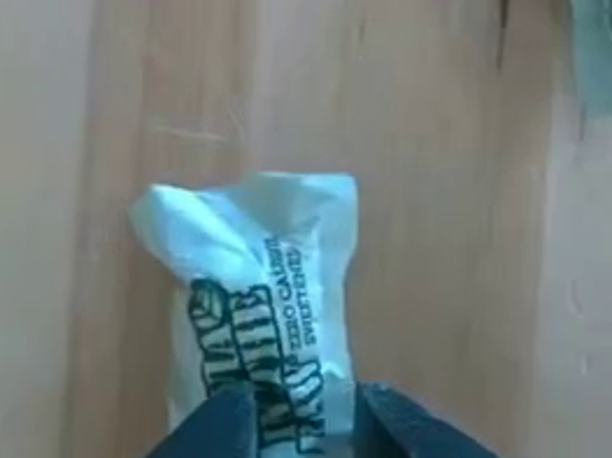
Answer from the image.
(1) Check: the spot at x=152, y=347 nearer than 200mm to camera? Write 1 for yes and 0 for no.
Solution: 1
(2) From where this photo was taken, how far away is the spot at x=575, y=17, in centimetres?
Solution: 11.0cm
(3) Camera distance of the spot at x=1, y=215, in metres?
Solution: 0.118m
